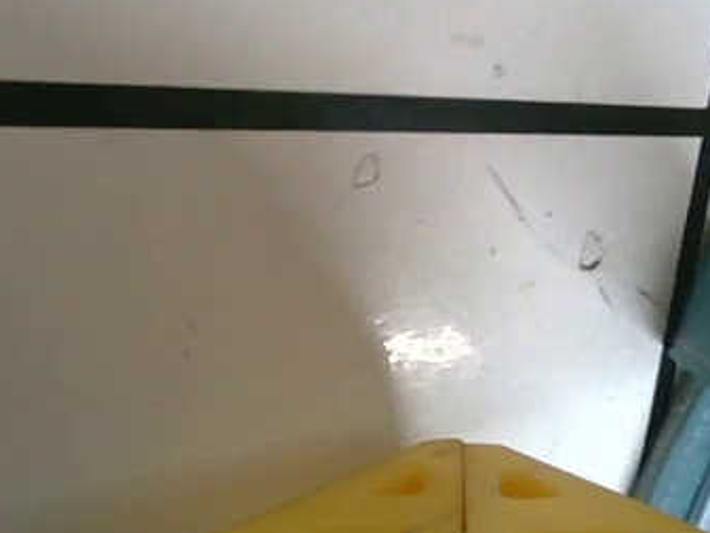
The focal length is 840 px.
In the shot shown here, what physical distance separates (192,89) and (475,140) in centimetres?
3.2

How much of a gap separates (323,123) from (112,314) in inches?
1.07

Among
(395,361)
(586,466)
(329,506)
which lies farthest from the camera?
(586,466)

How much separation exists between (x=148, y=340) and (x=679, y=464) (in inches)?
3.14

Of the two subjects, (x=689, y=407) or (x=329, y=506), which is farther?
(x=689, y=407)

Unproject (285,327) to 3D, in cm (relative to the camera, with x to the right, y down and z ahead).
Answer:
(-0.7, 0.6, 9.0)

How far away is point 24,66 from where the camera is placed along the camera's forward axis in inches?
2.81

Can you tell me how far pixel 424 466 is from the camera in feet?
0.279

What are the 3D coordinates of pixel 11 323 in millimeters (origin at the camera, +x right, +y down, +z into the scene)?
(-30, 5, 78)

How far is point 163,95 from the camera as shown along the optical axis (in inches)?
3.02

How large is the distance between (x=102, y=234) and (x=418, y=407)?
4.3 centimetres

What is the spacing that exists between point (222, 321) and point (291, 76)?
26 millimetres

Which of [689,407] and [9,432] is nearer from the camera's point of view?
[9,432]

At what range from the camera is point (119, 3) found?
7.2cm

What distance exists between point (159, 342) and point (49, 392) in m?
0.011

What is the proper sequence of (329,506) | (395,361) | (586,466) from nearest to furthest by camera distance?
1. (329,506)
2. (395,361)
3. (586,466)

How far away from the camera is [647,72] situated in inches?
3.93

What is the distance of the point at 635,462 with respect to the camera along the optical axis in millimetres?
123

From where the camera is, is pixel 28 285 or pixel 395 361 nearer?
pixel 28 285

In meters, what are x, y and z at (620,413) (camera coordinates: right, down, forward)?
(0.038, 0.021, 0.118)

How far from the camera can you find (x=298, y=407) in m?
0.094

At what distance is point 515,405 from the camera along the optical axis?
0.108 meters

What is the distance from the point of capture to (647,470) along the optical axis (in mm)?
124
